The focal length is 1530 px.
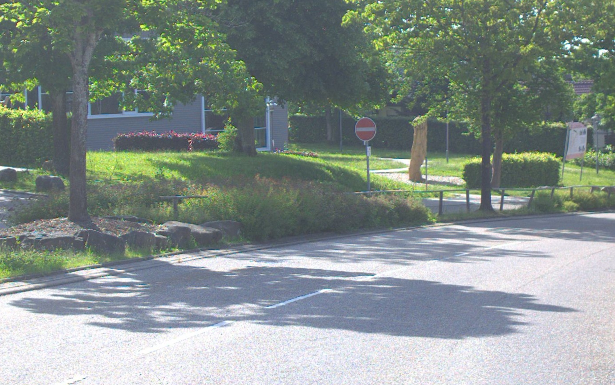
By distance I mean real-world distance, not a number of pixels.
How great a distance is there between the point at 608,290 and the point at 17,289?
8.15m

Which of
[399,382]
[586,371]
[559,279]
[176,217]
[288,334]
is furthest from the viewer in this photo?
[176,217]

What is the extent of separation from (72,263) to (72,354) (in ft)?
28.9

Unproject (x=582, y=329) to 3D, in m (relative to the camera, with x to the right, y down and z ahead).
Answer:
(2.87, 1.42, 16.00)

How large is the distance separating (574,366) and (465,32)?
104 feet

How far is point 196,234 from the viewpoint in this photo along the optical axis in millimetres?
27057

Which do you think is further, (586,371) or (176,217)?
(176,217)

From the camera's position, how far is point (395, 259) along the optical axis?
26796mm

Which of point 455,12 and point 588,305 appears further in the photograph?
point 455,12

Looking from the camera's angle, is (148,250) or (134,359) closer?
(134,359)

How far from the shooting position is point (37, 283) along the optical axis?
1986 centimetres

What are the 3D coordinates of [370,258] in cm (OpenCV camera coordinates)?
(111, 115, 2700)

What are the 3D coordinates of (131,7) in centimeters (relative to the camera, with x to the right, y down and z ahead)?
(-299, -311, 2583)

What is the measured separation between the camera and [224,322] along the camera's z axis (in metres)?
16.1

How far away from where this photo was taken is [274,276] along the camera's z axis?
74.0 feet

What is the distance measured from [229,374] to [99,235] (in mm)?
13167

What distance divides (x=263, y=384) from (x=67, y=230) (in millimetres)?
14698

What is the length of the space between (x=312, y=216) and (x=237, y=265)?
25.3 ft

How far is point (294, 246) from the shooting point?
29.7m

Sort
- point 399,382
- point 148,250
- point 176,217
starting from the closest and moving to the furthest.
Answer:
point 399,382
point 148,250
point 176,217

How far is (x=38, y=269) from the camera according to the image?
20.8 metres

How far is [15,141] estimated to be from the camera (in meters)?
54.0

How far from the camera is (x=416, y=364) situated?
42.4 feet
